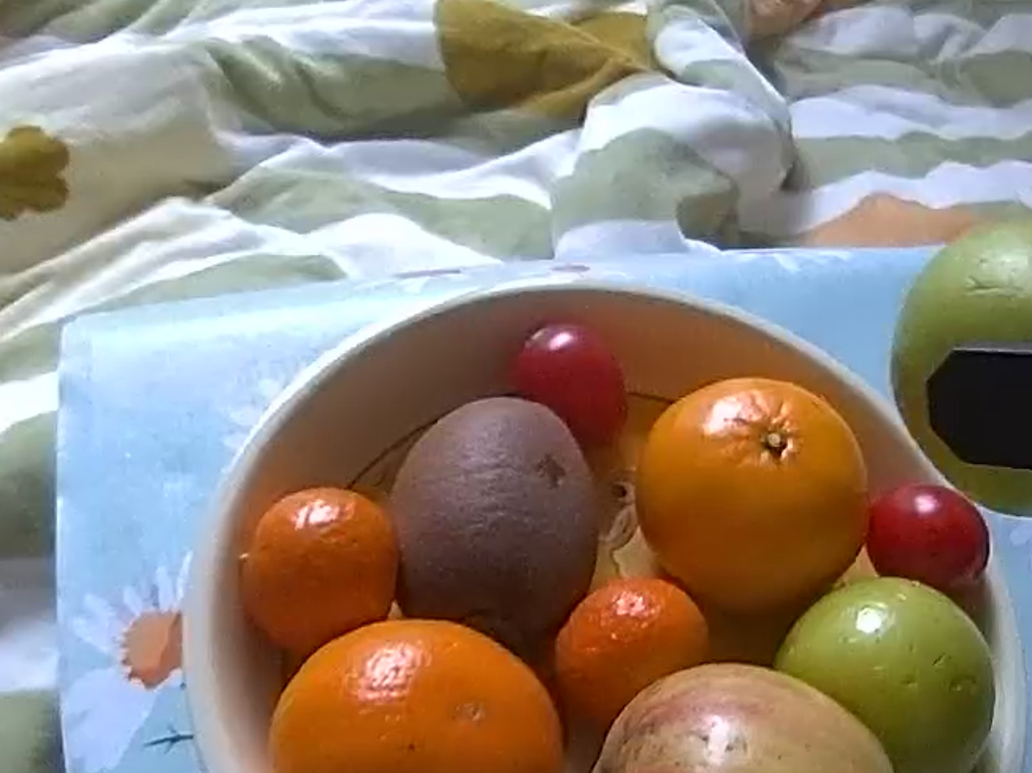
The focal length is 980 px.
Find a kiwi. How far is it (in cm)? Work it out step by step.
Location: (495, 506)
Endpoints: (395, 481), (595, 552)
Apparent size = √((595 − 395)² + (552 − 481)²) = 212 px
Actual size ≈ 4.8 cm
Distance = focal length × actual size / apparent size = 980 × 4.8 / 212 = 22.2 cm
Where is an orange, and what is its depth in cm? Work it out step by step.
Location: (416, 742)
Endpoints: (270, 760), (563, 760)
Apparent size = 563 − 270 = 293 px
Actual size ≈ 5.6 cm
Distance = focal length × actual size / apparent size = 980 × 5.6 / 293 = 18.7 cm
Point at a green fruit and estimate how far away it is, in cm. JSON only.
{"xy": [891, 648], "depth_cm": 18.3}
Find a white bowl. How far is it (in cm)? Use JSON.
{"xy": [398, 377], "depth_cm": 25.2}
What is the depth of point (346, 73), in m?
0.620
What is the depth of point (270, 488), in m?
0.229
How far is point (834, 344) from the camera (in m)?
0.305
